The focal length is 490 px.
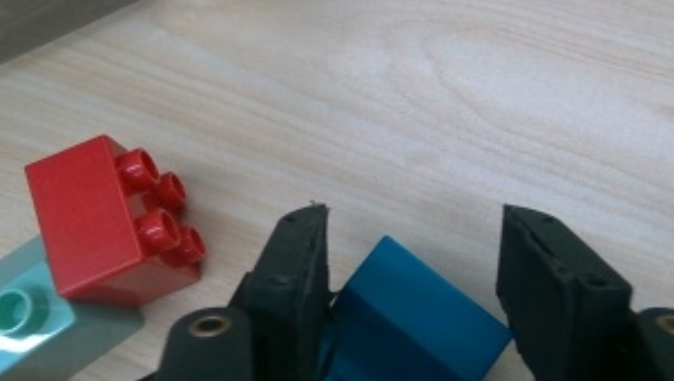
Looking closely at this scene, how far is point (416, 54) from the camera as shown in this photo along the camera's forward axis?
0.145 metres

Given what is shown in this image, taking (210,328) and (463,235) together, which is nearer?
(210,328)

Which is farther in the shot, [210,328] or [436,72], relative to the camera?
[436,72]

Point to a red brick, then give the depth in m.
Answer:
(108, 223), 0.105 m

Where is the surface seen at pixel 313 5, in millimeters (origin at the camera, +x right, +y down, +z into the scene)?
(-7, -58, 154)

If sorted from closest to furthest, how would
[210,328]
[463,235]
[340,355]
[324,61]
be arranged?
[210,328], [340,355], [463,235], [324,61]

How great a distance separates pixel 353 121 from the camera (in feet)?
0.462

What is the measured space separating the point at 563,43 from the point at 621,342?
0.103m

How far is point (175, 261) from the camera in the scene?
11.7cm

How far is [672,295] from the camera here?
4.57 inches

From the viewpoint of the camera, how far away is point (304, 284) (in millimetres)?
73

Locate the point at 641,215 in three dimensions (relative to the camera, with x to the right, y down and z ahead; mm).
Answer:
(81, 6, 123)

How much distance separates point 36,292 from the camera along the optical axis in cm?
10.3

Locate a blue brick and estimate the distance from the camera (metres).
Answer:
(418, 335), 0.087 metres

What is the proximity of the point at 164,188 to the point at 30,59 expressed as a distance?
0.243 feet

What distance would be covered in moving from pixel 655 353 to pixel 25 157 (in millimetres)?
163

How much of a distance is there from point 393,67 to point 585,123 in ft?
0.188

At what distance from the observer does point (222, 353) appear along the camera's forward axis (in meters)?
0.062

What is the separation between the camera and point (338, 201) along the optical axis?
0.134 m

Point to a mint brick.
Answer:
[1, 328]
